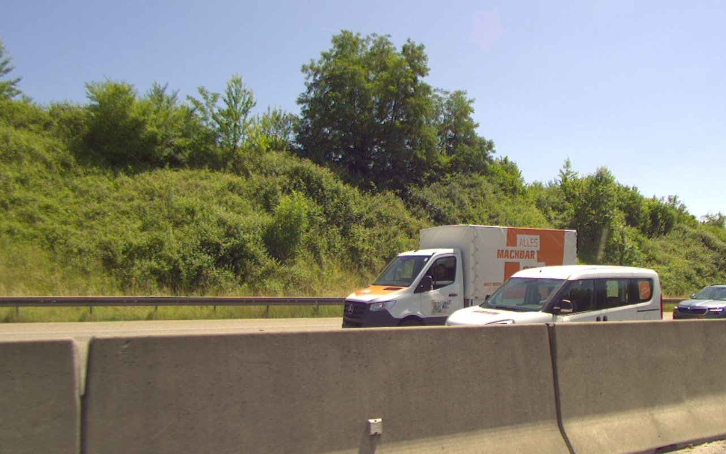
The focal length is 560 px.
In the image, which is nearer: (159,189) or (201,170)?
(159,189)

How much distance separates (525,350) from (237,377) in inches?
93.6

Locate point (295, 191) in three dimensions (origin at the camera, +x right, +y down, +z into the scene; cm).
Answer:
(-383, -191, 3215)

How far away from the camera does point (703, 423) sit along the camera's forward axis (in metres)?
5.20

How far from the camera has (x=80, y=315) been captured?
18.1 m

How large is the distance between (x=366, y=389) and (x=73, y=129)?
34.1m

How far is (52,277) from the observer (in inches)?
847

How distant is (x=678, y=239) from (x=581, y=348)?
47421mm

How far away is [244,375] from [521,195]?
128ft

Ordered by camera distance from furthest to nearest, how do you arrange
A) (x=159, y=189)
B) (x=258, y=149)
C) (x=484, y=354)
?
(x=258, y=149) > (x=159, y=189) > (x=484, y=354)

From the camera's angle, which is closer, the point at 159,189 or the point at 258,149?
the point at 159,189

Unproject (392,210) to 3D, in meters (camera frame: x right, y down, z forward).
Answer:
(1.77, -0.92, 32.93)

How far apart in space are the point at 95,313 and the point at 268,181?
14226 millimetres

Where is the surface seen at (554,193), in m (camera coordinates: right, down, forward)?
(15.10, -2.48, 43.65)

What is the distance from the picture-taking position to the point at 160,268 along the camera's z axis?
2290 centimetres

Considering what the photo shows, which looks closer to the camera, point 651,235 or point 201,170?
point 201,170

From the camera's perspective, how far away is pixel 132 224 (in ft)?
82.0

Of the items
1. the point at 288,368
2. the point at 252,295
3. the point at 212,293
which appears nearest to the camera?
the point at 288,368

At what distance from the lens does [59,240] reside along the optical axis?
23.2 meters

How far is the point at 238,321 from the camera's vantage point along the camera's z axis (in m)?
17.3

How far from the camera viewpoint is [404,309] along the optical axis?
12.1 m

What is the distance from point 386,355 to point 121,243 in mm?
22174

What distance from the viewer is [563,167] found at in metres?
46.2
